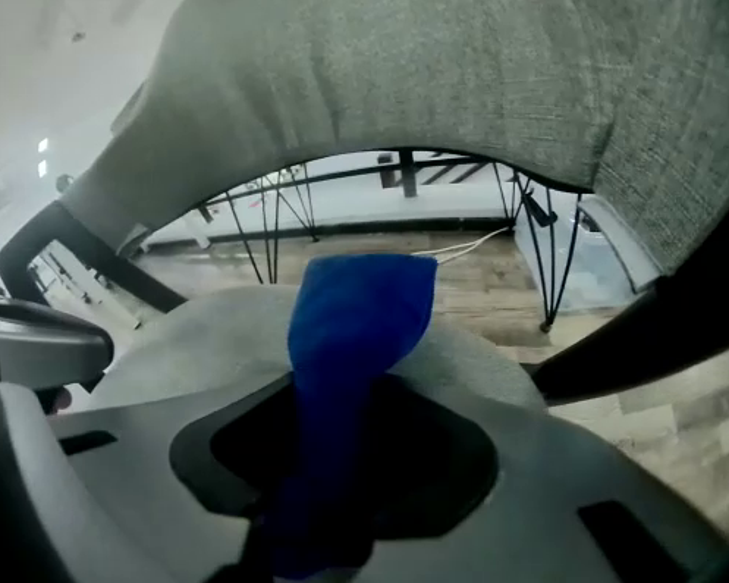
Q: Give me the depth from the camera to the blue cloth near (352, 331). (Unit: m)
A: ~0.093 meters
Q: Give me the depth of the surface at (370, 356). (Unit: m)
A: ~0.091 meters
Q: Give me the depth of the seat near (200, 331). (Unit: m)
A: ~0.187 meters
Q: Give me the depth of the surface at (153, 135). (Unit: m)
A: ~0.145 meters
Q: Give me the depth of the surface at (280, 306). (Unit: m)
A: ~0.197 meters
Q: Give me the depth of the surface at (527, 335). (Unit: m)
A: ~0.557 meters
